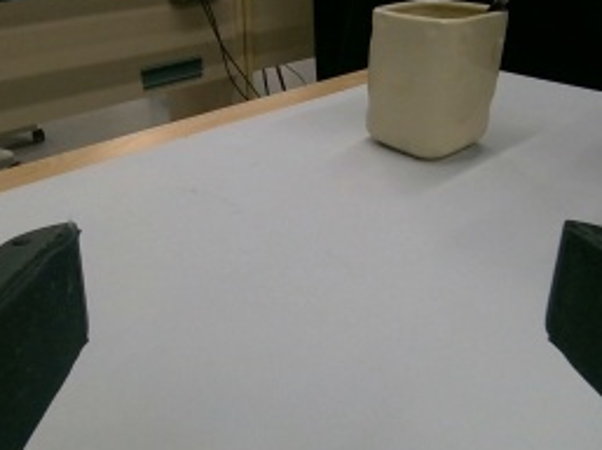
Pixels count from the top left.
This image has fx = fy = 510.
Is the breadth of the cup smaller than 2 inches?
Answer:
No.
